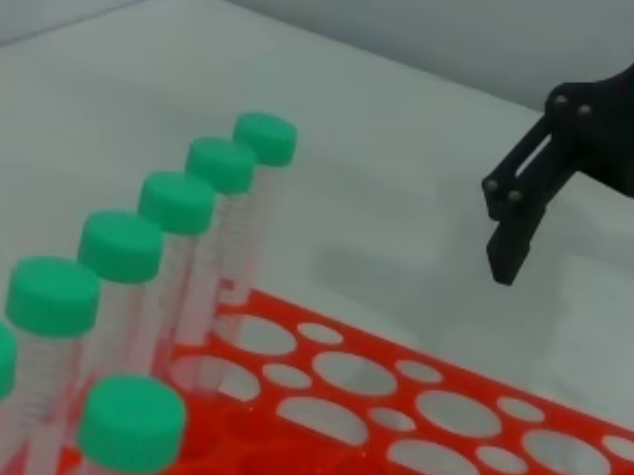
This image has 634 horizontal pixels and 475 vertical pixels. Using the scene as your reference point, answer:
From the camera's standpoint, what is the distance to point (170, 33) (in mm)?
889

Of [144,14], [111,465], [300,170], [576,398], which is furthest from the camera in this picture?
[144,14]

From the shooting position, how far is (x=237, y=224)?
417mm

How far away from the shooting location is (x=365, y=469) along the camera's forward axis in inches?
15.25

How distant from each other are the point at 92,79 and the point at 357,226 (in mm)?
197

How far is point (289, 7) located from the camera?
0.984 meters

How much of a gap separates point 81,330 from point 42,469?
3.8 cm

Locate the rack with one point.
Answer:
(624, 454)

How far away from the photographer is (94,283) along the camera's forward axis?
0.992 ft

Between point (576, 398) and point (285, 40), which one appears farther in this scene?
point (285, 40)

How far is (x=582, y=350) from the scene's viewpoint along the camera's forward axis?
61.8cm

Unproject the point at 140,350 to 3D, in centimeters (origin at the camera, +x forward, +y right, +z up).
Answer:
(35.8, -4.8, -3.1)

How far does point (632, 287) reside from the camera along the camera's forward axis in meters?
0.702

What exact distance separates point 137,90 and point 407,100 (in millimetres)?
203

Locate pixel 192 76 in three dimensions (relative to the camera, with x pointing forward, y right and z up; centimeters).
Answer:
(82.2, -7.7, 10.0)

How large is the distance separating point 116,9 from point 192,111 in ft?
0.544

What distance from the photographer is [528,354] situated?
599mm

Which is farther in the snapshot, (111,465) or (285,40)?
(285,40)
